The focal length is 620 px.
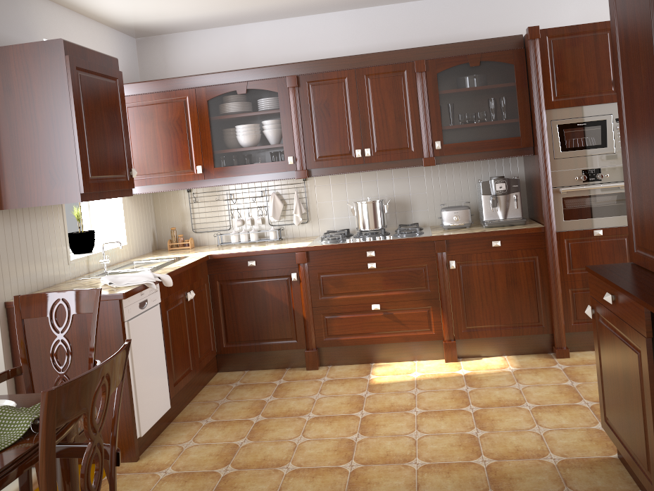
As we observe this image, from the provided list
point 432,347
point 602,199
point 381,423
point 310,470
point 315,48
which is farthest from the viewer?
point 315,48

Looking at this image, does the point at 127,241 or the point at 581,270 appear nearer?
the point at 581,270

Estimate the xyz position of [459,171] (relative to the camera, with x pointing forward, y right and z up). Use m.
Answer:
(4.47, 0.96, 0.53)

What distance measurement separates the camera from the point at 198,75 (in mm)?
4191

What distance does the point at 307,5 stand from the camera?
13.8 ft

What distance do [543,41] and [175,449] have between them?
3.11 metres

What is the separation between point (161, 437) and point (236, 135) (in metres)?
1.95

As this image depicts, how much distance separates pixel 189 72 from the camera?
4.65 meters

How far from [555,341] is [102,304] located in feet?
8.73

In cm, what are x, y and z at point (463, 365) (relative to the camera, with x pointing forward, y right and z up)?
(395, 85, -74)

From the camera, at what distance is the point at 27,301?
2.37 m

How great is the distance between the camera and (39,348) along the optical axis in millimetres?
3067

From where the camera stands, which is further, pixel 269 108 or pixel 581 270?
pixel 269 108

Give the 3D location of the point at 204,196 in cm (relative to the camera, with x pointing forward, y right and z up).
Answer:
(472, -93, 37)

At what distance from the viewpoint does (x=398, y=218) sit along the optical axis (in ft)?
15.0

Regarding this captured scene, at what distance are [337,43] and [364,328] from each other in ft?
6.75

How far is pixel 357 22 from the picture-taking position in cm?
443

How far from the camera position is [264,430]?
10.8 feet

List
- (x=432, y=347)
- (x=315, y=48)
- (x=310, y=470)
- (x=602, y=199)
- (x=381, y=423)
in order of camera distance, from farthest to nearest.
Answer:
(x=315, y=48) > (x=432, y=347) > (x=602, y=199) > (x=381, y=423) > (x=310, y=470)

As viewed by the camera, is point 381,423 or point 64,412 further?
point 381,423

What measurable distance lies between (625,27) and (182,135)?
9.52 ft

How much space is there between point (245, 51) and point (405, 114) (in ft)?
4.55

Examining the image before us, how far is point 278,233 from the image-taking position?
457 cm
